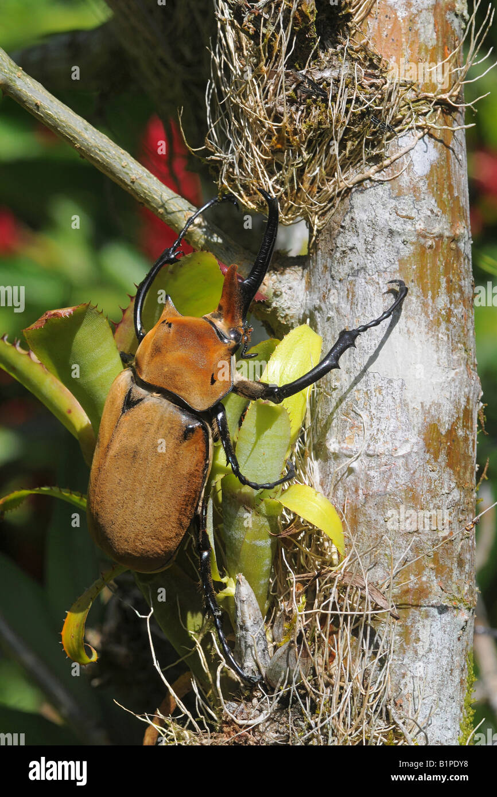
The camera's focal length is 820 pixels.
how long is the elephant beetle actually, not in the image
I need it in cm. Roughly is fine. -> 10 centimetres
